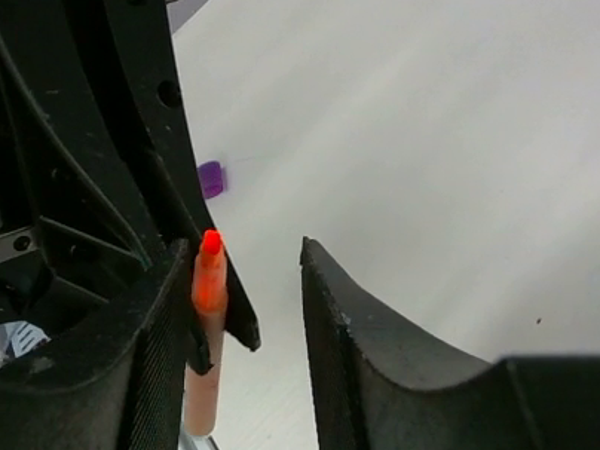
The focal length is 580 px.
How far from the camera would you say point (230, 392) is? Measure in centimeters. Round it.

~42 centimeters.

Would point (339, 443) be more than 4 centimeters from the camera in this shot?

Yes.

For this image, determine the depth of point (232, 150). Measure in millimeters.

~547 millimeters.

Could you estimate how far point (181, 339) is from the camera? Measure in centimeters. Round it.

~12 centimeters.

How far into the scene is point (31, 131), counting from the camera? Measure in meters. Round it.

~0.17 meters.

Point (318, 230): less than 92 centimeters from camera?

Yes.

